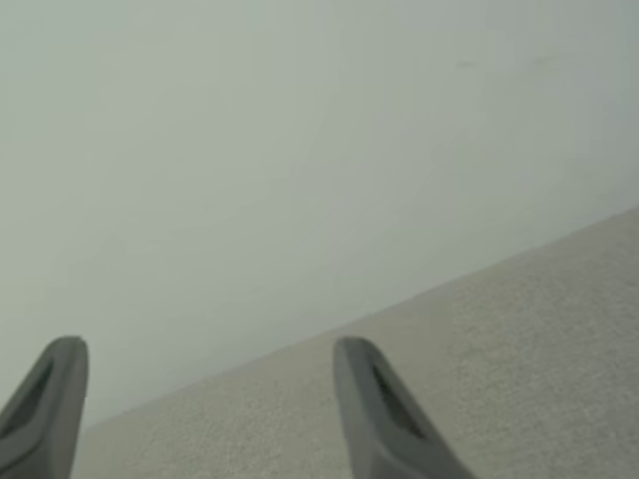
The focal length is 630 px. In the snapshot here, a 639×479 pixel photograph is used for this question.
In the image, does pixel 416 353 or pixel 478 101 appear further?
pixel 478 101

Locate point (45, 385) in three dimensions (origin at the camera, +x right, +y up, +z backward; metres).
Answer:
(-0.042, -0.022, -0.088)

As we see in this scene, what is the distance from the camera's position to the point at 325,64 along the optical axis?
564mm

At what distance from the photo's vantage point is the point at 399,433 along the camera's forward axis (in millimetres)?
85

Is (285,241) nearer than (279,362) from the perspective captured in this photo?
No

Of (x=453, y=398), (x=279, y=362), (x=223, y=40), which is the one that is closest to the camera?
(x=453, y=398)

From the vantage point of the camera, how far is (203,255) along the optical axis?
0.625 metres

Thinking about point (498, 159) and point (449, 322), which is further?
point (498, 159)

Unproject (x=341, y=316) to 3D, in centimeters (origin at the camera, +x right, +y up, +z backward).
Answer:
(2.1, -7.9, -65.2)

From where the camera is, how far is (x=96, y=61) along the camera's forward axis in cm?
55.7

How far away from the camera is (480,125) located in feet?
1.921

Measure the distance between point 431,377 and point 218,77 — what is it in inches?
13.30

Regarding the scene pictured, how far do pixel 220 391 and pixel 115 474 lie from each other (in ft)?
0.332

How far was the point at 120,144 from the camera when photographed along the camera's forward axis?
583 millimetres

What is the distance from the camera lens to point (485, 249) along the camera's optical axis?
24.70 inches

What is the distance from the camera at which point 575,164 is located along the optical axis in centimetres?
60.0

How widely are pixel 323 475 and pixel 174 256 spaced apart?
35.7cm

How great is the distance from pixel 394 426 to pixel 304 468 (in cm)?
26.5

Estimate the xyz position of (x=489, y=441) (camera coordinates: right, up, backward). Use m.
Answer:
(0.078, -0.094, -0.298)

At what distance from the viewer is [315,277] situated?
0.636m

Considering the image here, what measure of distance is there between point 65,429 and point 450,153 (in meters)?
0.540

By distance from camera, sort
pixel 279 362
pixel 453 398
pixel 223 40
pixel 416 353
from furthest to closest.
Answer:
pixel 223 40 > pixel 279 362 > pixel 416 353 > pixel 453 398

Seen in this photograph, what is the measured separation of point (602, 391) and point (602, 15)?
366mm
